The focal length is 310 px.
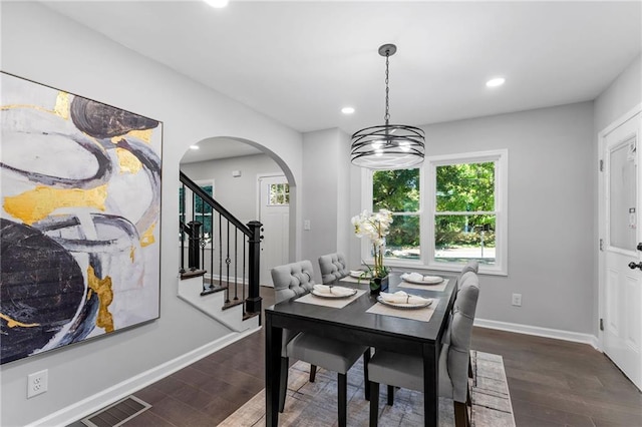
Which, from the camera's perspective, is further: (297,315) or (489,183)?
(489,183)

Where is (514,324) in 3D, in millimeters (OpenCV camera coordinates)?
(2297, 1319, 3650)

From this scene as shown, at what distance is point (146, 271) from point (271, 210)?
3.58 meters

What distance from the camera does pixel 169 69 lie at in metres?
2.64

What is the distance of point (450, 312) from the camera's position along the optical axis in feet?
7.03

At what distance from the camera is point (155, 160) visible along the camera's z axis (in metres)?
2.49

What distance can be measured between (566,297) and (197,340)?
395 cm

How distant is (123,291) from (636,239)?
401 centimetres

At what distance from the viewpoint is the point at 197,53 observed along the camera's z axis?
242 cm

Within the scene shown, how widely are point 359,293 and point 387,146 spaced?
43.6 inches

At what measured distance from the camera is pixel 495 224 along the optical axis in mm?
3852

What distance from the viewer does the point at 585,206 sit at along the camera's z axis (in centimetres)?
334

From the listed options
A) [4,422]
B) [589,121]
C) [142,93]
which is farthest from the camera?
[589,121]

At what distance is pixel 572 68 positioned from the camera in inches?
104

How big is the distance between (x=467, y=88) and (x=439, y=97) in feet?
0.99

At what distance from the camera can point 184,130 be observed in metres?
2.76

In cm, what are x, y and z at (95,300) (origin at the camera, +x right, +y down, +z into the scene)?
(-154, 59, 210)

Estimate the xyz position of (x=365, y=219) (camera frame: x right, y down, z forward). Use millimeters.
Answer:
(334, 41, 2299)

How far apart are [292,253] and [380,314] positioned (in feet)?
8.99

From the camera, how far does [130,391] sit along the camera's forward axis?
7.59 ft

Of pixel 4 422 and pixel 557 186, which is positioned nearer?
pixel 4 422

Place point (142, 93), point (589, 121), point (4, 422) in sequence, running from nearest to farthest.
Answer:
point (4, 422) → point (142, 93) → point (589, 121)

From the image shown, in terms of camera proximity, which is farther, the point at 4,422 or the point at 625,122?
the point at 625,122
